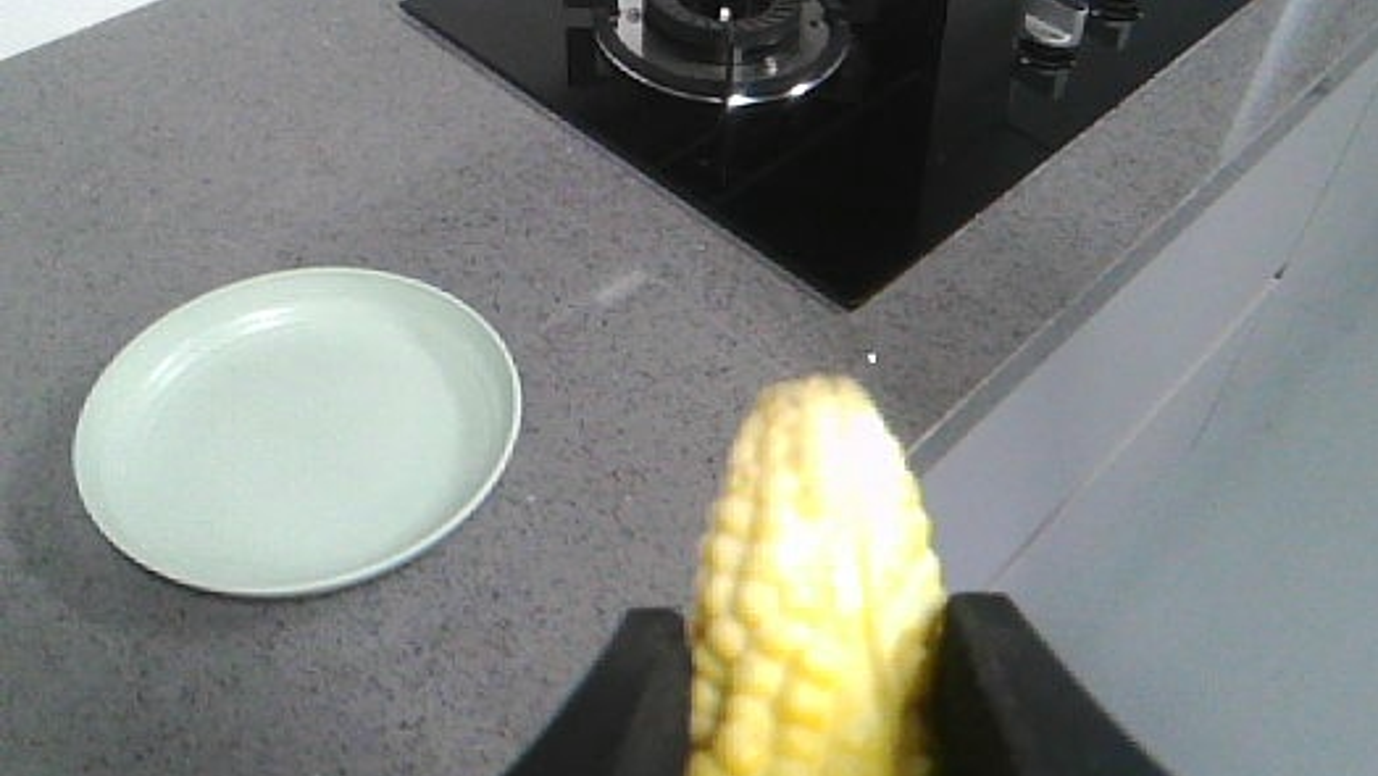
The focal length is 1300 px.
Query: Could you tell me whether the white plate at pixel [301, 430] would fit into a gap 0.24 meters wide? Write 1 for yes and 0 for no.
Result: 1
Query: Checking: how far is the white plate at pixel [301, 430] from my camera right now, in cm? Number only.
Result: 62.1
